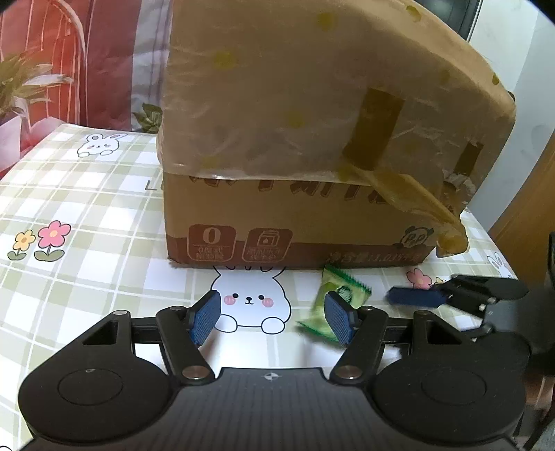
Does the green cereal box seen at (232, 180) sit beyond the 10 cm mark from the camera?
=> no green cereal box in this image
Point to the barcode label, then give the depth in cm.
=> barcode label not found
